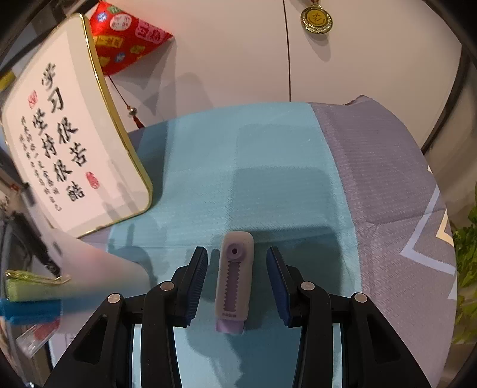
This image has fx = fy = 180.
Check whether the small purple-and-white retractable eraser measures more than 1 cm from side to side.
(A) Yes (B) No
A
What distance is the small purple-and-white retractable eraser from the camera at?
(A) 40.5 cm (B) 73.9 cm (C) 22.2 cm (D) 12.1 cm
D
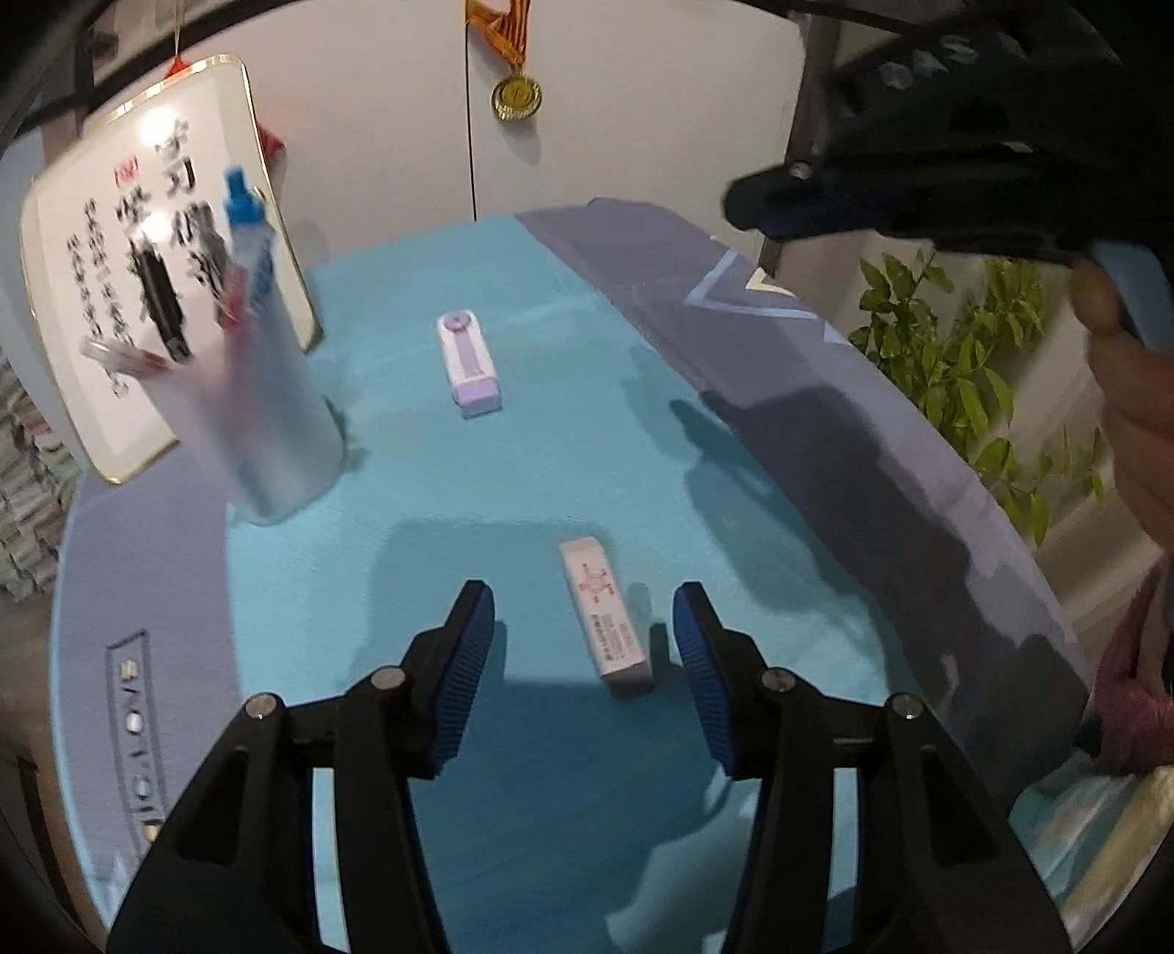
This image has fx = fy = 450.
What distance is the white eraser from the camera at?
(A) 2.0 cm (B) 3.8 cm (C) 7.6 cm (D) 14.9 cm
D
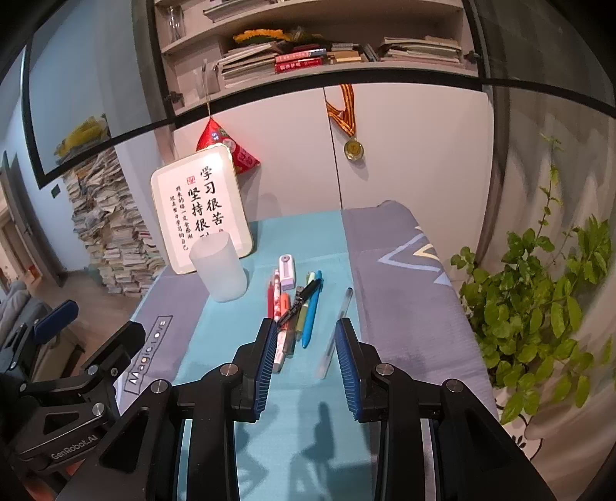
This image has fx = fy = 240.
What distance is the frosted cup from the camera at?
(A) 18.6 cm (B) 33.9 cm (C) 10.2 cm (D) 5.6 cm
B
